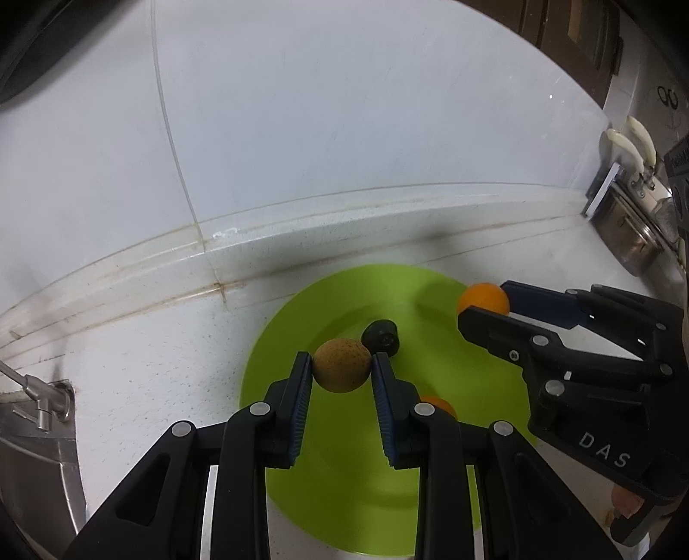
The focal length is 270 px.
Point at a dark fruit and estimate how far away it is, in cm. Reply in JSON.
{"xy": [381, 336], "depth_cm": 17.2}
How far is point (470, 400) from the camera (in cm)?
16.6
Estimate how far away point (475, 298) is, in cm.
12.1
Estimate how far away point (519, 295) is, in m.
0.124
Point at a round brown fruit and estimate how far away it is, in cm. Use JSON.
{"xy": [342, 364], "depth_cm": 10.3}
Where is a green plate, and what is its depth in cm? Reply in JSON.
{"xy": [280, 344], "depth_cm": 17.3}
